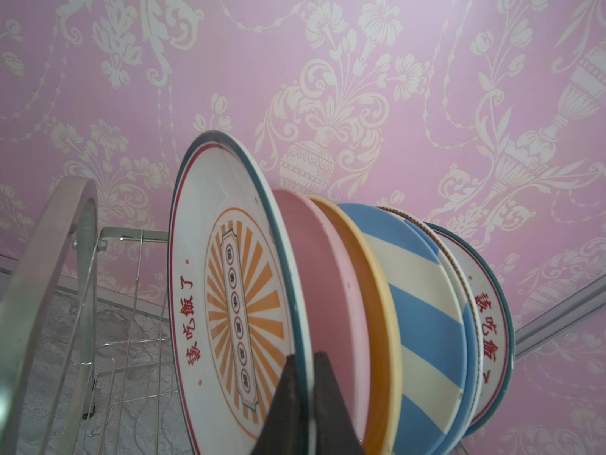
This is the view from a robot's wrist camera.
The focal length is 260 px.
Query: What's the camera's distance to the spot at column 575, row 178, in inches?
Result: 15
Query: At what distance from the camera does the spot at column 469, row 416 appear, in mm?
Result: 161
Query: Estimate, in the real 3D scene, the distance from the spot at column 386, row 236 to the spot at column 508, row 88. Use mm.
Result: 282
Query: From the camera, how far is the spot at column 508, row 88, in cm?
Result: 32
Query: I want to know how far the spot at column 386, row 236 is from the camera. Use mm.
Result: 215
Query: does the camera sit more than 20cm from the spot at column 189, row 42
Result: Yes.
